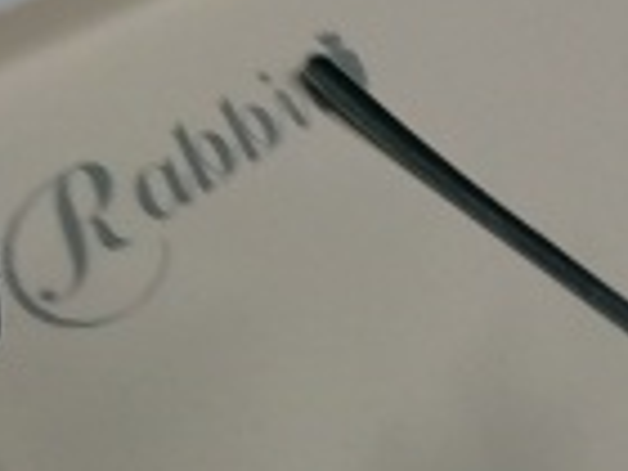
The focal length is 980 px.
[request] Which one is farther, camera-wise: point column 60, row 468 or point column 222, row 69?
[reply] Point column 222, row 69
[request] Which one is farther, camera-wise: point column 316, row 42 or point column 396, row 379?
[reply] Point column 316, row 42
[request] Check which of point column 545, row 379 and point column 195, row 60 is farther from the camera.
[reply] Point column 195, row 60
